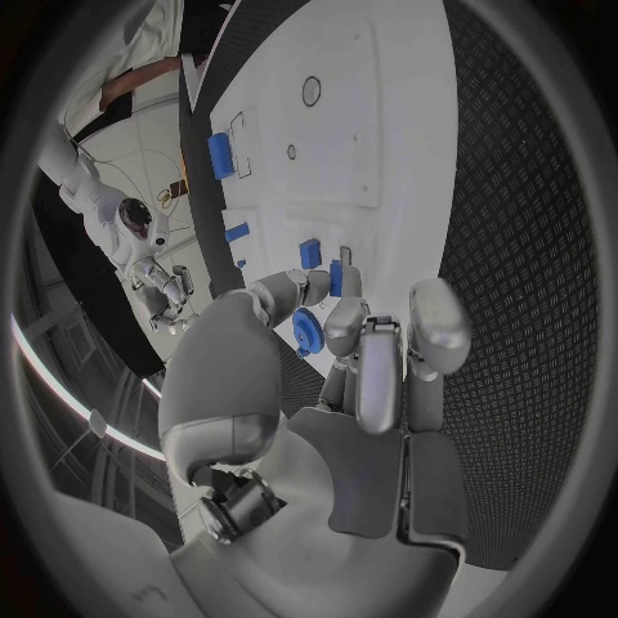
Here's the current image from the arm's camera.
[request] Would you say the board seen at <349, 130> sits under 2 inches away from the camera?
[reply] nope
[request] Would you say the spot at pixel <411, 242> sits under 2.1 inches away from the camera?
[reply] nope
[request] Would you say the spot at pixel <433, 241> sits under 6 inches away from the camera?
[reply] yep
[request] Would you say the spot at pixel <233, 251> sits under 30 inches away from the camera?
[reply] yep
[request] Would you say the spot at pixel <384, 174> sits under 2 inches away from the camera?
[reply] nope
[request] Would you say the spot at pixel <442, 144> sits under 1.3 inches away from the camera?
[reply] nope
